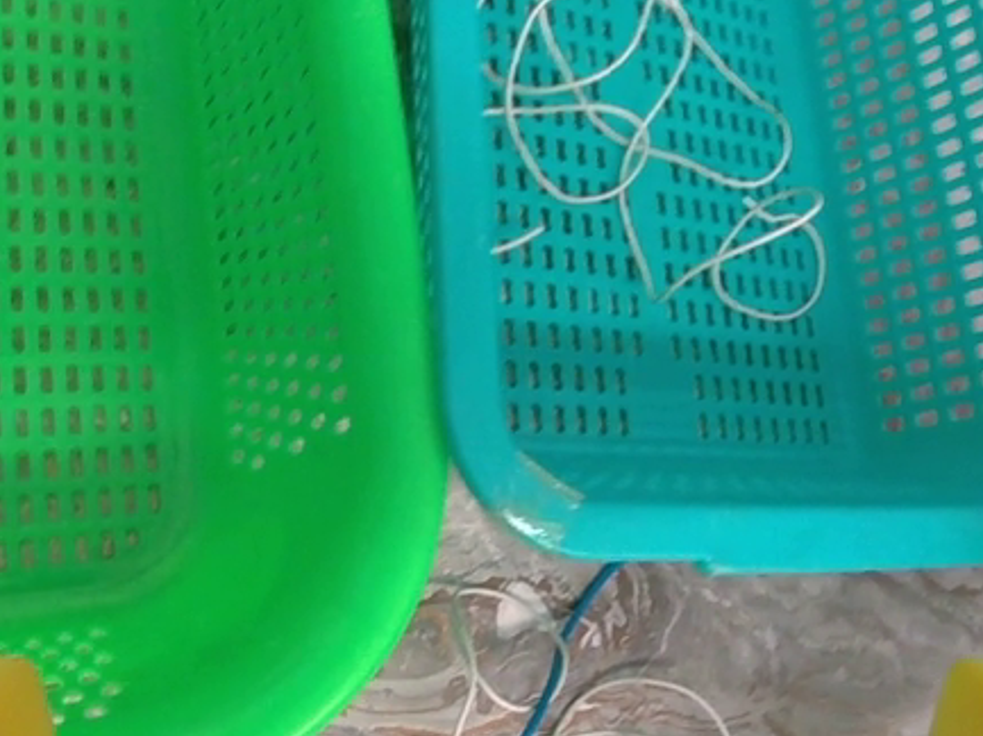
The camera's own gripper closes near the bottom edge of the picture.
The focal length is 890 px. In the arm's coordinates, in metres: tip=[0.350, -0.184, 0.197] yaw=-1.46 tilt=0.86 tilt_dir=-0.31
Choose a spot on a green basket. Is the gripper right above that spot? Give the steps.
Green basket: at (89, 416)
Going straight down, the gripper lands at: (297, 693)
Error right in the image ~ -0.041 m
Error up in the image ~ 0.071 m
Image right, in the arm's axes = (cos(yaw), sin(yaw)) = (cos(-1.46), sin(-1.46)) = (0.111, -0.994)
Image up, in the arm's axes = (-sin(yaw), cos(yaw)) = (0.994, 0.111)
Move = error right * image right + error up * image up = -0.041 * (0.111, -0.994) + 0.071 * (0.994, 0.111) = (0.066, 0.049) m
Goal = tip + move = (0.350, -0.184) + (0.066, 0.049) = (0.416, -0.135) m
Length of the move = sqrt(0.066**2 + 0.049**2) = 0.082 m
Lined up (within 0.02 m)? 0.082 >= 0.02, so no
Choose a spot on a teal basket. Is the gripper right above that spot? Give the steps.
Teal basket: at (961, 407)
Going straight down, the gripper lands at: (297, 693)
Error right in the image ~ 0.264 m
Error up in the image ~ 0.098 m
Image right, in the arm's axes = (cos(yaw), sin(yaw)) = (cos(-1.46), sin(-1.46)) = (0.111, -0.994)
Image up, in the arm's axes = (-sin(yaw), cos(yaw)) = (0.994, 0.111)
Move = error right * image right + error up * image up = 0.264 * (0.111, -0.994) + 0.098 * (0.994, 0.111) = (0.127, -0.252) m
Goal = tip + move = (0.350, -0.184) + (0.127, -0.252) = (0.477, -0.436) m
Length of the move = sqrt(0.127**2 + (-0.252)**2) = 0.282 m
Lined up (within 0.02 m)? 0.282 >= 0.02, so no
